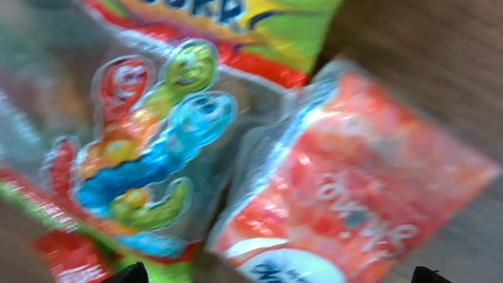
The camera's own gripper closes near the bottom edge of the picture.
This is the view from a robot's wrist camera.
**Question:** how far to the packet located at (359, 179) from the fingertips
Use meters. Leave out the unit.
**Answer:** 0.041

